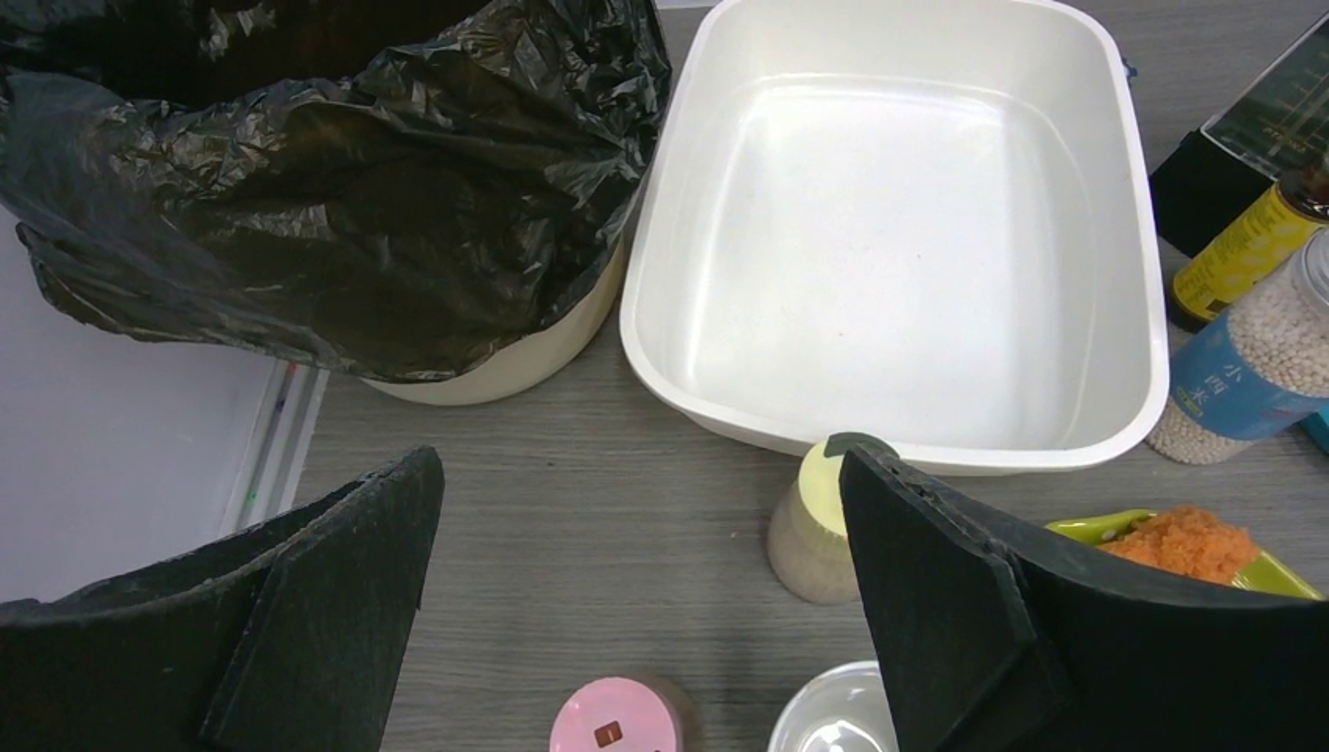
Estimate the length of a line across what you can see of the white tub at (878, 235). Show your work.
Actual size ≈ 27.9 cm
Edge pixels: (635, 238), (1157, 238)
Size in pixels = 1157 − 635 = 522 px
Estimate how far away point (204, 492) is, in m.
0.44
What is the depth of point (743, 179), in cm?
50.2
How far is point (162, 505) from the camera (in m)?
0.41
